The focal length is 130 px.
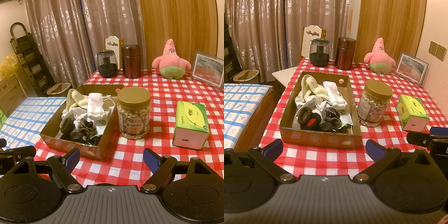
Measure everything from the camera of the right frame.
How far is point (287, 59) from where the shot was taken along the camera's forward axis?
166.2 centimetres

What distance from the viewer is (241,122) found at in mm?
672

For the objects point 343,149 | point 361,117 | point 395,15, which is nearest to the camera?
point 343,149

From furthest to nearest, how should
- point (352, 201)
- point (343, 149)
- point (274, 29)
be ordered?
point (274, 29) → point (343, 149) → point (352, 201)

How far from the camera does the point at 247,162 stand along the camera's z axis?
0.243 ft

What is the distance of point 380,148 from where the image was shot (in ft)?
0.349

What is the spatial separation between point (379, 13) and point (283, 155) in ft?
3.058

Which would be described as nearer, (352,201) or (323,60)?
(352,201)

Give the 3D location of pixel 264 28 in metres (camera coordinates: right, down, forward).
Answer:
(-0.952, -1.152, 1.285)

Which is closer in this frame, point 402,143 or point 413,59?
point 402,143

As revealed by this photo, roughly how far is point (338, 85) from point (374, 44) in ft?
1.545

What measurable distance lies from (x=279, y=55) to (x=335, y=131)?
5.480ft

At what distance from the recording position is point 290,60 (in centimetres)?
165.5

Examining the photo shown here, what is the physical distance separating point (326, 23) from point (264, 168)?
67.54 inches

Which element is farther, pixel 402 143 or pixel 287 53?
pixel 287 53

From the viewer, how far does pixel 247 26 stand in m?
1.221

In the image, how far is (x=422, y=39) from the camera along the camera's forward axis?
2.256 ft

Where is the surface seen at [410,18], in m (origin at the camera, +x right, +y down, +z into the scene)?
(0.552, -0.649, 0.617)

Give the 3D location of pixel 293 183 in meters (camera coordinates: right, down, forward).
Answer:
(-0.020, 0.036, 0.054)

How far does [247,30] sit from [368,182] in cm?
216.0

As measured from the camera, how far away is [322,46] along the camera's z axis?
2.230 ft

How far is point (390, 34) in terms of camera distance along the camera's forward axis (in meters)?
0.720

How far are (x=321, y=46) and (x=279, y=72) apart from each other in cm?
85.3
